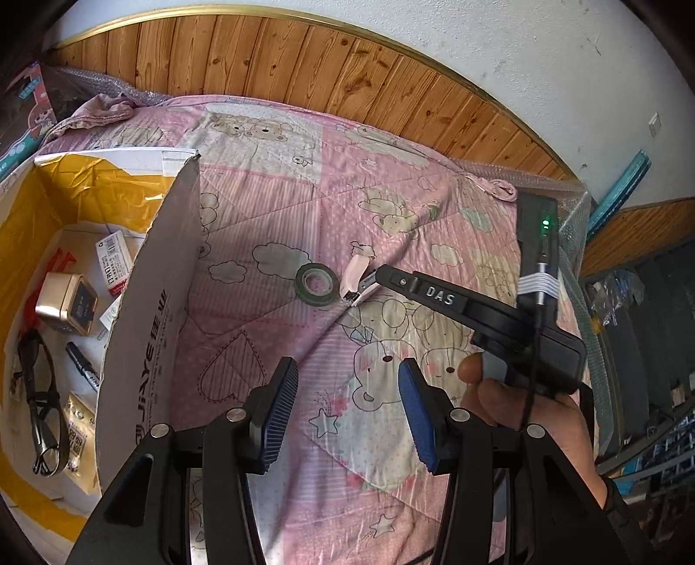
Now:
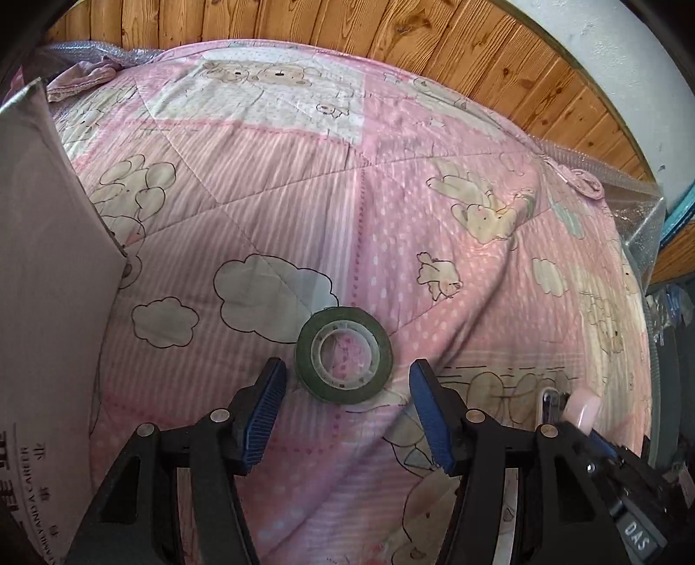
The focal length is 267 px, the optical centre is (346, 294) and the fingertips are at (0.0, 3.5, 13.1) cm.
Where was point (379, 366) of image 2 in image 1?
[332, 288]
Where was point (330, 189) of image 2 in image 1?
[304, 211]
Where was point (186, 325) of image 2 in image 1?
[240, 273]
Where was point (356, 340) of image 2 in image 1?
[322, 277]
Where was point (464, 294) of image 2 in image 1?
[376, 261]
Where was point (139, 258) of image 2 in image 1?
[208, 243]
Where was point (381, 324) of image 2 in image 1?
[332, 271]
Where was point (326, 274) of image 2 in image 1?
[305, 251]
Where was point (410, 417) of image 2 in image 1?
[350, 314]
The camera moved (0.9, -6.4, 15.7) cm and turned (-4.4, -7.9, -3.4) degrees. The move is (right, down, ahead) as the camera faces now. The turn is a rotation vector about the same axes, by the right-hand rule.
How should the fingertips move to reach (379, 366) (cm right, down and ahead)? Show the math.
In image 1: (332, 288)
Lens distortion: small
Corrected for the turn = (332, 288) rotated by (4.4, 7.9, 3.4) degrees = (370, 268)
Parallax in y = 268 - 366 = -98 px
Pixels from centre = 268 - 294 = -26 px
Depth = (focal length · move down - pixels from centre · move ahead) / parallax = (267 · (-6.4) - (-26) · 15.7) / (-98) = (-1708.8 - (-408.2)) / (-98) = -1300.6 / (-98) = 13.3 cm
Right of the camera = (x - centre x) · depth / focal length = (379 - 346) · 13.3 / 267 = 1.6 cm
Down from the camera = (y - centre y) · depth / focal length = (366 - 294) · 13.3 / 267 = 3.6 cm
Offset = (right, down, depth) - fingertips = (1.6, 3.6, 13.3) - (0.0, 3.5, 13.1) = (1.6, 0.1, 0.2) cm
If I closed now, would that point be between the fingertips? yes
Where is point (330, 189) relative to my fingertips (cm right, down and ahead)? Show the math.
In image 1: (304, 211)
Lens distortion: too large to triangulate
Depth by eye ≈ 17.5 cm
Right of the camera ≈ -1.1 cm
Down from the camera ≈ -7.2 cm
Offset = (right, down, depth) - fingertips = (-1.1, -7.2, 17.5) - (0.0, 3.5, 13.1) = (-1.1, -10.7, 4.4) cm
If I closed now, would that point be between the fingertips? no
